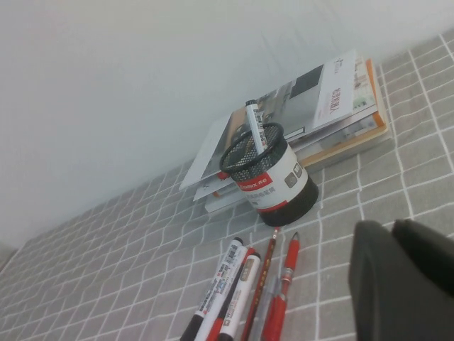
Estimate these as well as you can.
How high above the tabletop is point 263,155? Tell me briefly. Its height is 3.7 inches.
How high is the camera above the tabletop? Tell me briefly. It's 11.4 inches up.
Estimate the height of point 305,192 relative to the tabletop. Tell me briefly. Its height is 0.7 inches.
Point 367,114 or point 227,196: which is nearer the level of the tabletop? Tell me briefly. It's point 227,196.
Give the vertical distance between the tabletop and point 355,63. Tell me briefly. It's 2.3 inches up.
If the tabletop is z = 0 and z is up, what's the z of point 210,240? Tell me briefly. It's 0.0 inches up.
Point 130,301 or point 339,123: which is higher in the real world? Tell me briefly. Point 339,123 is higher.
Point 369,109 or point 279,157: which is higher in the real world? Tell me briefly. It's point 279,157.
